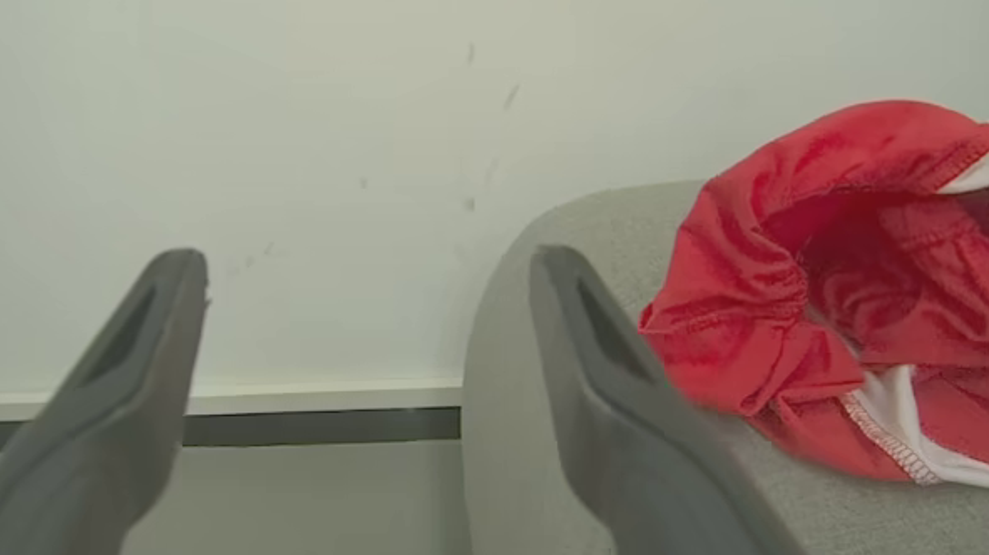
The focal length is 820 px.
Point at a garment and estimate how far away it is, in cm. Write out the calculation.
Pixel: (884, 315)
Opposite edges: (897, 479), (914, 102)
Size in pixels = √((914 - 897)² + (479 - 102)²) = 377 px
Physical size ≈ 13.4 cm
Depth = focal length · physical size / size in pixels = 820 · 13.4 / 377 = 29.1 cm
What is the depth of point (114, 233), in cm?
69.2
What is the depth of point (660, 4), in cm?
60.5
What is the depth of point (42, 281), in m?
0.714
